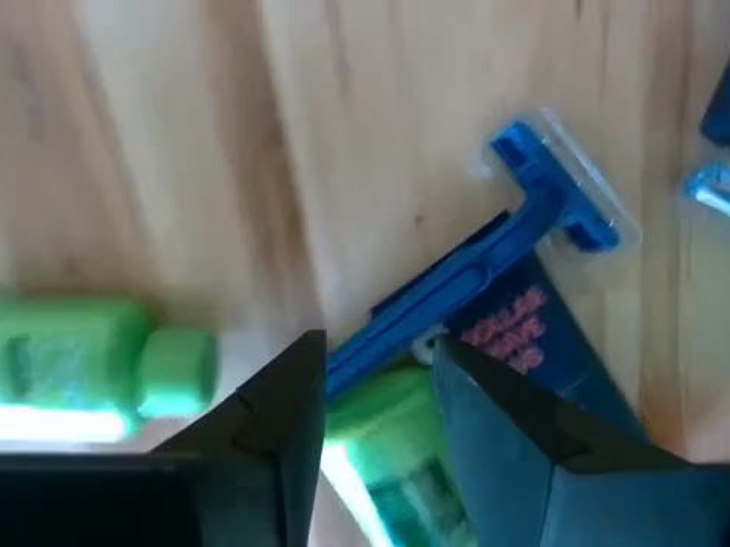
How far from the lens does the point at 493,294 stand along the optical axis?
131mm

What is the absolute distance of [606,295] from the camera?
0.468ft

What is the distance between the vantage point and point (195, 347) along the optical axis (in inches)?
5.07

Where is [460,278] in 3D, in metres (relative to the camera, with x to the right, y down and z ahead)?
(0.024, 0.001, 0.129)

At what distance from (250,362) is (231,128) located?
6.9 cm

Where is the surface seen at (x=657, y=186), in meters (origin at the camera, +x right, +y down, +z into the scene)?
(0.076, -0.023, 0.133)

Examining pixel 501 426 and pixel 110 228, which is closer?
pixel 501 426

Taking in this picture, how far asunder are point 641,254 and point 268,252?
10.3cm

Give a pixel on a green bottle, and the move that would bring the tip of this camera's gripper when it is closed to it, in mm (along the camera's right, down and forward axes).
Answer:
[396,455], offset (5, 29, 24)

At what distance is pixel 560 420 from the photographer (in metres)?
0.07

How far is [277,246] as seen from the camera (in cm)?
13.7

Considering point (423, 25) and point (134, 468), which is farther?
point (423, 25)

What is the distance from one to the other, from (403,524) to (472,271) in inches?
2.93

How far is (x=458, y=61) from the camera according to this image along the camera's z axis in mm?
122

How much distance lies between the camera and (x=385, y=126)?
127mm

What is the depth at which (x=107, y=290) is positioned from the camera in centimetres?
14.0

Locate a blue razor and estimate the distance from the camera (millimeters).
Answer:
[485,266], 127 millimeters

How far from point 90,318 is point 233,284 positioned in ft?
0.12

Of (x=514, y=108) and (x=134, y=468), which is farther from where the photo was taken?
(x=514, y=108)
